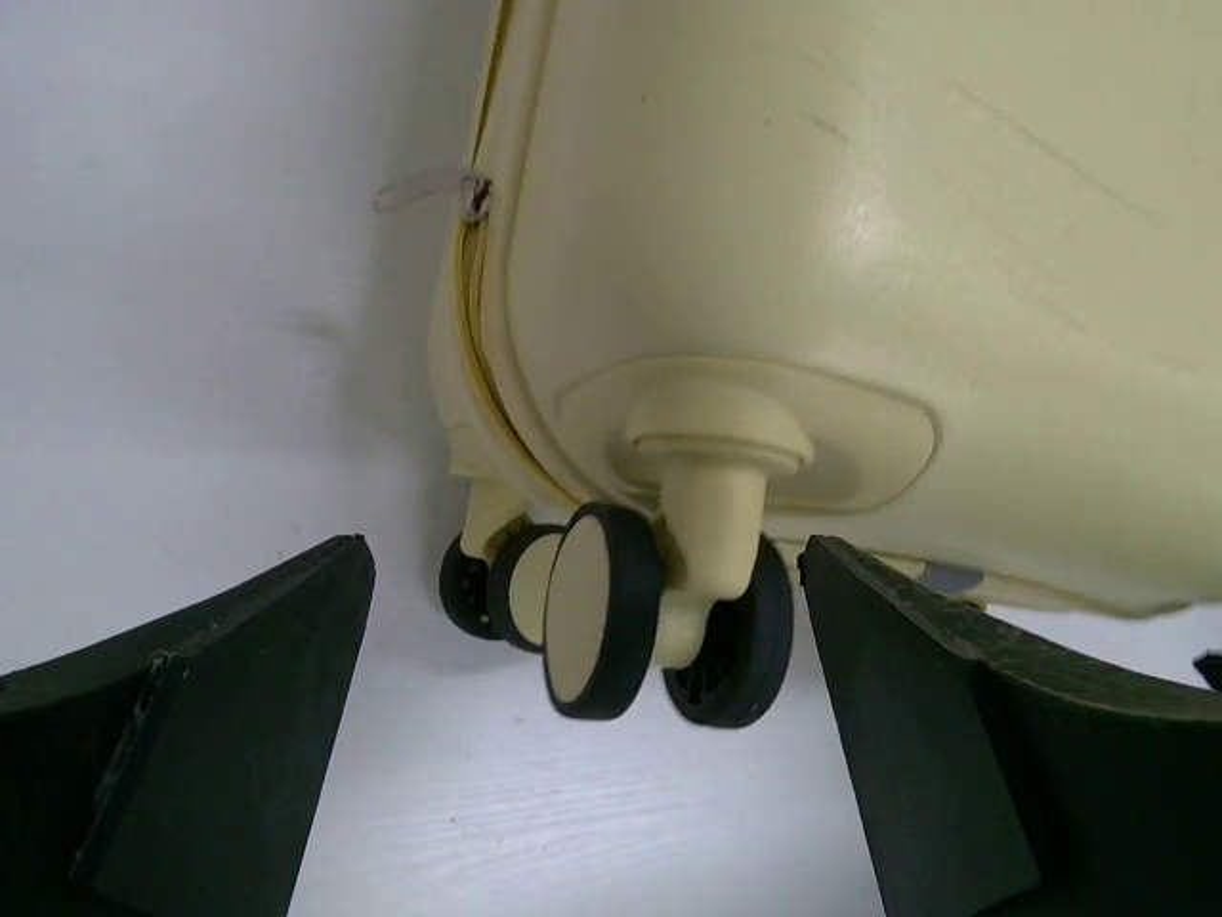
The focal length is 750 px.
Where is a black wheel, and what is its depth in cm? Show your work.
Location: (464, 574)
Endpoints: (457, 539), (473, 635)
Size in pixels = √((473 − 457)² + (635 − 539)²) = 97 px
Real size ≈ 4.1 cm
Distance = focal length × real size ÷ size in pixels = 750 × 4.1 ÷ 97 = 31.7 cm
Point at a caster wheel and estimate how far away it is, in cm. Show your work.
Location: (608, 572)
Endpoints: (586, 719), (617, 507)
Size in pixels = √((617 − 586)² + (719 − 507)²) = 214 px
Real size ≈ 4.3 cm
Distance = focal length × real size ÷ size in pixels = 750 × 4.3 ÷ 214 = 15.1 cm
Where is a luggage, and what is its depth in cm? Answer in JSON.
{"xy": [846, 268], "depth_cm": 14.2}
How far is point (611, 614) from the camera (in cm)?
14.4
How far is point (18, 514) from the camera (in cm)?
27.1
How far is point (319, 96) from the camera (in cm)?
33.1
